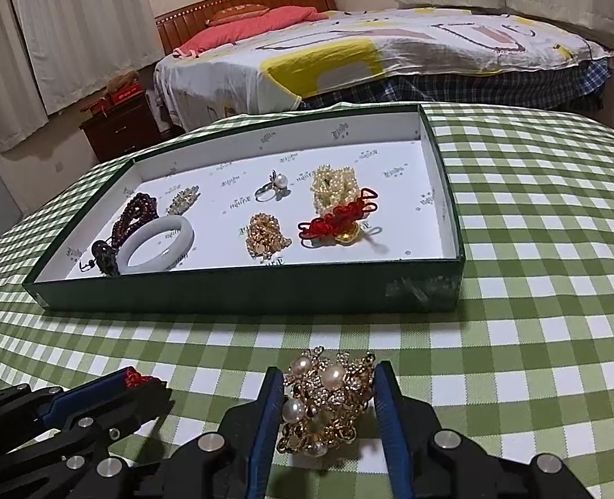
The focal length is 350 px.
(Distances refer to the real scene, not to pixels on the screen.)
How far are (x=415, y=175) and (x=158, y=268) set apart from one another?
205 mm

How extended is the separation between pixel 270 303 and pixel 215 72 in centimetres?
73.3

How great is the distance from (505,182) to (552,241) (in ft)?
0.243

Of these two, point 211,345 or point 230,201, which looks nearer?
point 211,345

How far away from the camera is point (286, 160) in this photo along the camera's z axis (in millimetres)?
325

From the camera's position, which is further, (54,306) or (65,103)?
(65,103)

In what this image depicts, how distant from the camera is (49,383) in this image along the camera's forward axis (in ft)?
0.591

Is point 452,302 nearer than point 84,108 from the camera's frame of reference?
Yes

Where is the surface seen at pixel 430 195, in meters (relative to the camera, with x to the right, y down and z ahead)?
(0.087, -0.040, 0.234)

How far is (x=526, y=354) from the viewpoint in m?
0.129

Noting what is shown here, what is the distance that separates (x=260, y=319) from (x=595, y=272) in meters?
0.199

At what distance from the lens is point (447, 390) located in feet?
0.420

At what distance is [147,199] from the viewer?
31.2cm

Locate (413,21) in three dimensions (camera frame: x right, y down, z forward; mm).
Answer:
(343, -792, 948)

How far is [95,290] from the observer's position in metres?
0.199

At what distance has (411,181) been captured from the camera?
9.90 inches

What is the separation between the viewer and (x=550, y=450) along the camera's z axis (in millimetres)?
93
